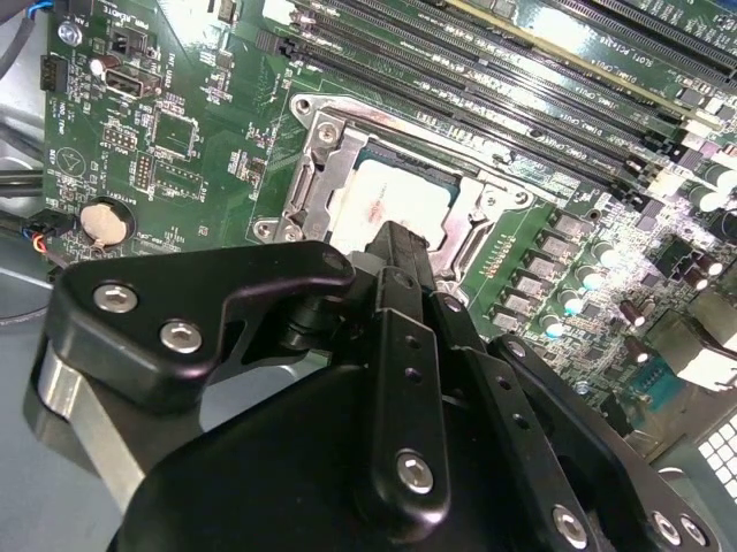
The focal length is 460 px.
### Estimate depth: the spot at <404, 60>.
16.4 cm

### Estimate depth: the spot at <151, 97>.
17.7 cm

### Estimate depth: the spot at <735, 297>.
19.2 cm

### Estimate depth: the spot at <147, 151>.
18.8 cm

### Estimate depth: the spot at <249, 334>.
9.5 cm

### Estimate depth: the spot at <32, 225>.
19.0 cm

